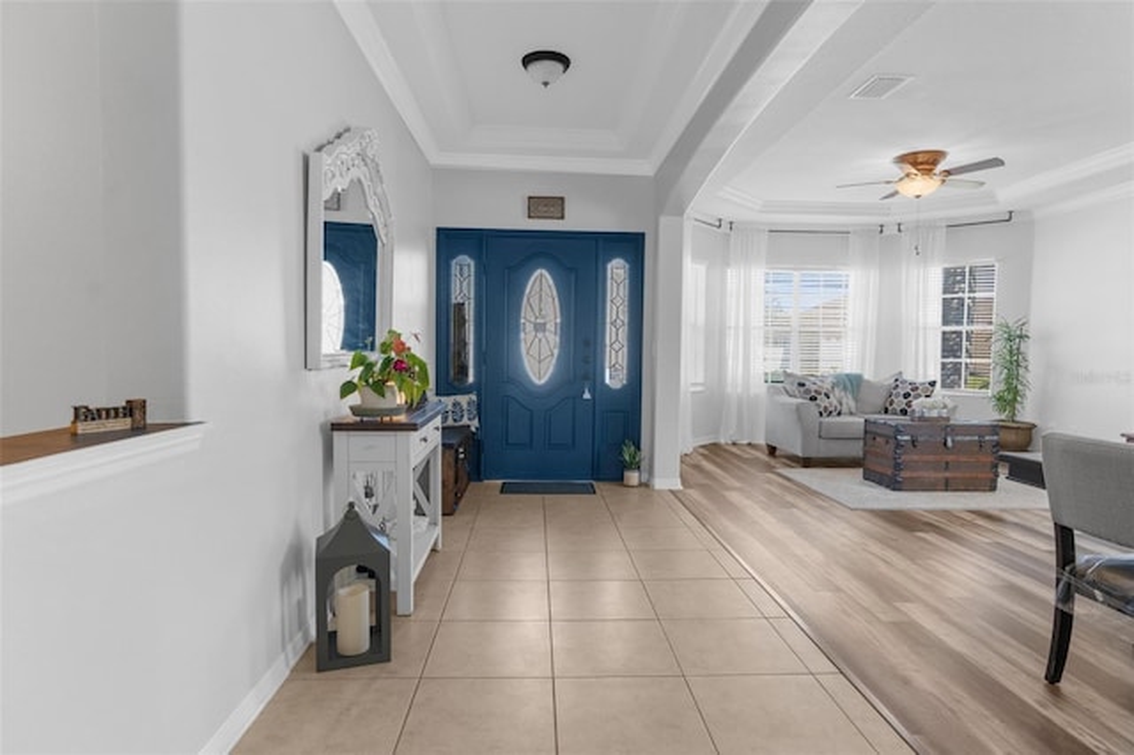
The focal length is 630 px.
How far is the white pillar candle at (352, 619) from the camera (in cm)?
238.5
